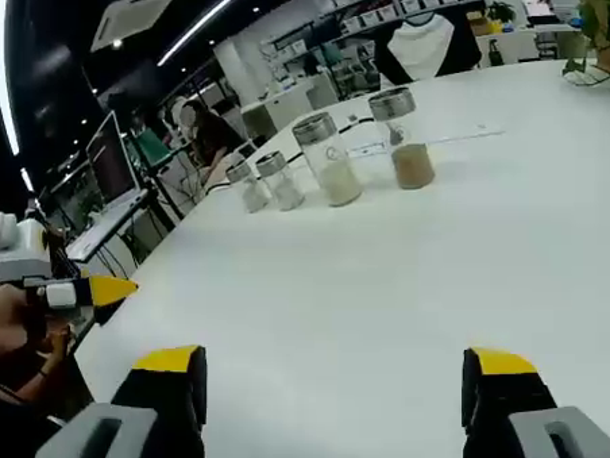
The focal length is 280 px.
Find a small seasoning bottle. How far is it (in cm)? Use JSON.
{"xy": [273, 169], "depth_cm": 40.9}
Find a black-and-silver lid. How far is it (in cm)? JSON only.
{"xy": [312, 130], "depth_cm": 33.5}
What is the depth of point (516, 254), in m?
0.205
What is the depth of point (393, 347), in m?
0.192
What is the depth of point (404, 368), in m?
0.174
